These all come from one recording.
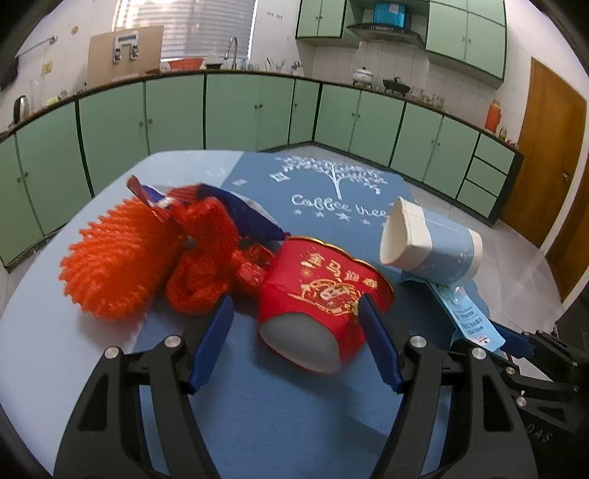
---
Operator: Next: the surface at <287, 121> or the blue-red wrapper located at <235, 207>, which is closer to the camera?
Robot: the blue-red wrapper located at <235, 207>
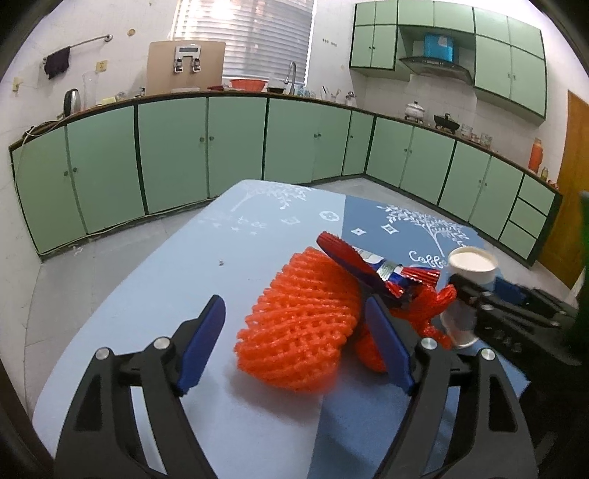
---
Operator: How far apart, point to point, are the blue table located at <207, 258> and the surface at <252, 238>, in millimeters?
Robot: 68 millimetres
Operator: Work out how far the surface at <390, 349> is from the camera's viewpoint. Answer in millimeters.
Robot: 79 millimetres
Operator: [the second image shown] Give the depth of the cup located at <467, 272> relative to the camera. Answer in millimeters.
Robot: 146 millimetres
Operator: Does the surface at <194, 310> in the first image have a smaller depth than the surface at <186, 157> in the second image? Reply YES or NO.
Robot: YES
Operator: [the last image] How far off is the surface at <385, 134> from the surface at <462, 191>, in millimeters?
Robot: 1006 millimetres
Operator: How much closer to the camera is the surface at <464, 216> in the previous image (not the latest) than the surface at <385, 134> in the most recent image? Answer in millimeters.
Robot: 515 millimetres
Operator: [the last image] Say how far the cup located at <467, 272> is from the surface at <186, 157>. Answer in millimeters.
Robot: 1430 millimetres
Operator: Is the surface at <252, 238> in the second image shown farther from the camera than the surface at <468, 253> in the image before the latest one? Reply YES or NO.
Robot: YES
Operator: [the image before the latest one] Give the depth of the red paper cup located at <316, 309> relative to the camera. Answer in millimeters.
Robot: 110 millimetres
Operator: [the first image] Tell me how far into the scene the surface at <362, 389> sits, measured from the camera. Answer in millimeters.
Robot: 117 millimetres
